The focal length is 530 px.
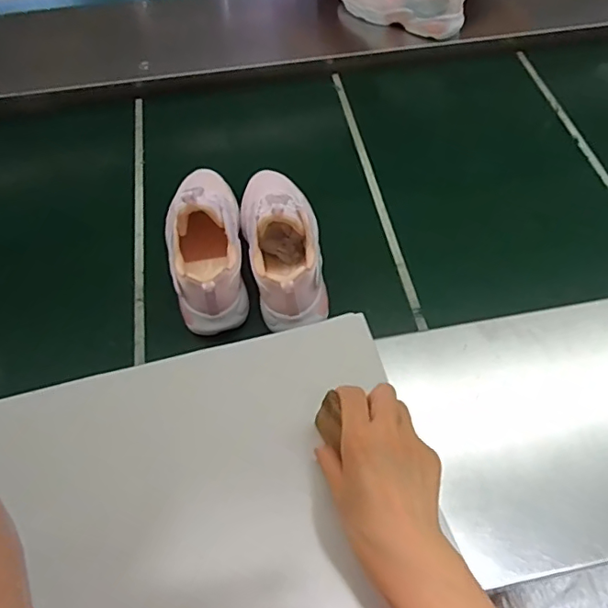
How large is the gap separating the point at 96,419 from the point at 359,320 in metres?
0.248

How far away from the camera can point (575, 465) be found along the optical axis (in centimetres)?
49.4

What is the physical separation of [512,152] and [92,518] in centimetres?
69.5

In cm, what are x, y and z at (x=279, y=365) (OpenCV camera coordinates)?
(-2.3, 5.6, 48.9)

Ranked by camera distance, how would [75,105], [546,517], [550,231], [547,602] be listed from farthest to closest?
[75,105] → [550,231] → [547,602] → [546,517]

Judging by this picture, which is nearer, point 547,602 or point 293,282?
point 293,282

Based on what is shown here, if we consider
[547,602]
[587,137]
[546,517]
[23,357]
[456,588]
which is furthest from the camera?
[23,357]

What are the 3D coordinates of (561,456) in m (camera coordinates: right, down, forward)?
(0.239, 0.141, 0.498)

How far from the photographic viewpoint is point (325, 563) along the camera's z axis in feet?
1.299

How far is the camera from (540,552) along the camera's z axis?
45.4cm

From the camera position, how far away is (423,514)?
0.338m

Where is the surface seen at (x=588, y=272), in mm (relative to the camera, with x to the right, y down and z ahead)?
(346, -40, 640)

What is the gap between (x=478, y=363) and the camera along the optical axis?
54.4 cm

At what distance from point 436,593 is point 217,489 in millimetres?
199

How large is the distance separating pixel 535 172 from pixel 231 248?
456 millimetres

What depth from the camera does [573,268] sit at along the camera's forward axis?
648mm

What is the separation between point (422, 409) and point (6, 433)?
14.36 inches

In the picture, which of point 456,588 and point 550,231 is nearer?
point 456,588

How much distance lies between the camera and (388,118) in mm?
787

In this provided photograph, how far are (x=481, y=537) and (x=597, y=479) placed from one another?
12.4 centimetres

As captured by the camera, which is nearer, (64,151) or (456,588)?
(456,588)

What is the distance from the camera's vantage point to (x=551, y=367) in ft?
1.785

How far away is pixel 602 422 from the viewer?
515 millimetres
